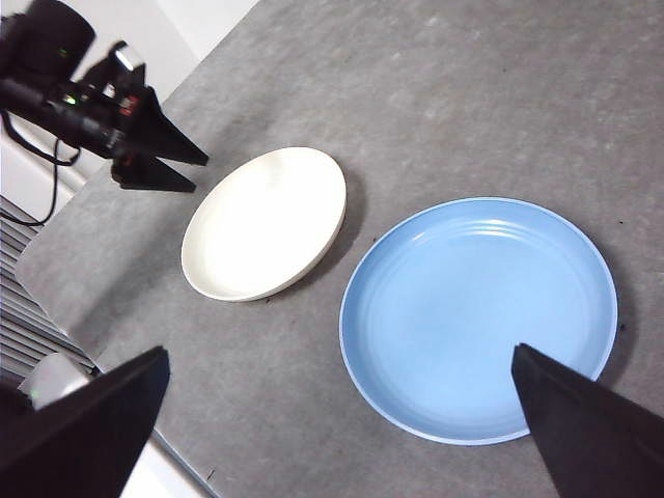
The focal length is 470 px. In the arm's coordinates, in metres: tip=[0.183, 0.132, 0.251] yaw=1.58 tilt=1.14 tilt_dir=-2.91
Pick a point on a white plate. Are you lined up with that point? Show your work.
White plate: at (265, 220)
Going straight down, the gripper lands: below the picture
Gap right in the picture ~ -0.193 m
Gap up in the picture ~ 0.311 m
Picture right, in the arm's axes = (cos(yaw), sin(yaw)) = (cos(1.58), sin(1.58)) = (-0.009, 1.000)
Picture up, in the arm's axes = (-sin(yaw), cos(yaw)) = (-1.000, -0.009)
Move = gap right * picture right + gap up * picture up = -0.193 * (-0.009, 1.000) + 0.311 * (-1.000, -0.009) = (-0.309, -0.196) m
Goal = tip + move = (0.183, 0.132) + (-0.309, -0.196) = (-0.126, -0.064) m
Length of the move = sqrt((-0.309)**2 + (-0.196)**2) = 0.366 m
Lined up (within 0.02 m)? 0.366 >= 0.02, so no
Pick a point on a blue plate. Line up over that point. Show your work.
Blue plate: at (477, 315)
Going straight down, the gripper lands: below the picture
Gap right in the picture ~ 0.011 m
Gap up in the picture ~ 0.137 m
Picture right, in the arm's axes = (cos(yaw), sin(yaw)) = (cos(1.58), sin(1.58)) = (-0.009, 1.000)
Picture up, in the arm's axes = (-sin(yaw), cos(yaw)) = (-1.000, -0.009)
Move = gap right * picture right + gap up * picture up = 0.011 * (-0.009, 1.000) + 0.137 * (-1.000, -0.009) = (-0.137, 0.010) m
Goal = tip + move = (0.183, 0.132) + (-0.137, 0.010) = (0.046, 0.142) m
Length of the move = sqrt((-0.137)**2 + 0.010**2) = 0.137 m
Already lined up (within 0.02 m)? 0.137 >= 0.02, so no
